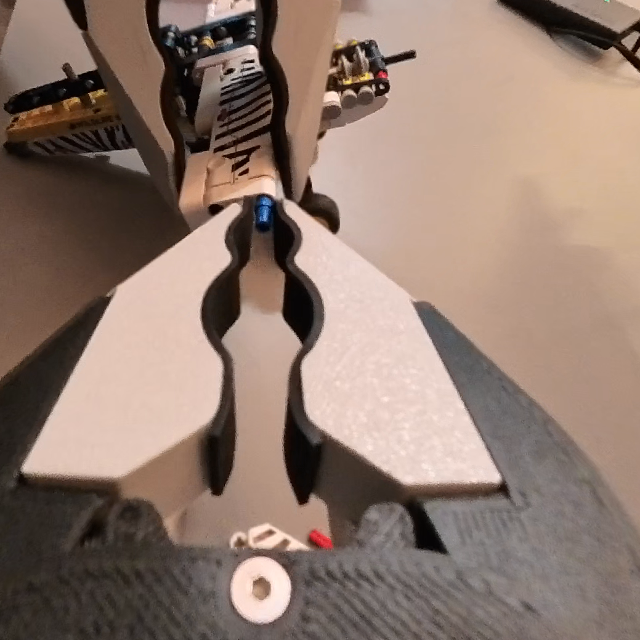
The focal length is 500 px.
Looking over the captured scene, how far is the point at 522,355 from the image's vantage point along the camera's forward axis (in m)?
0.284

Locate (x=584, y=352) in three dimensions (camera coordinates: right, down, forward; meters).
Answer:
(0.141, 0.013, 0.296)

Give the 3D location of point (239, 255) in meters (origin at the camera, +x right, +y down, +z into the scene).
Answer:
(-0.020, -0.017, 0.119)

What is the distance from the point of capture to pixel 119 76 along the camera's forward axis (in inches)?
5.34

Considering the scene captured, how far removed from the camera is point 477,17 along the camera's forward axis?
1.613ft

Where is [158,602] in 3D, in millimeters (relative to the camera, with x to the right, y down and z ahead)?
(-16, 27, 52)

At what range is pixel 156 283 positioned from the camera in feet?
0.311

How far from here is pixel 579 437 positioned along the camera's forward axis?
0.267m

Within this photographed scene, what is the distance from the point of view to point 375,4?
17.93 inches

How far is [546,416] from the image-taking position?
0.262 feet

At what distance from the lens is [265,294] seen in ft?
0.848

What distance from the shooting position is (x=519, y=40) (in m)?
0.485
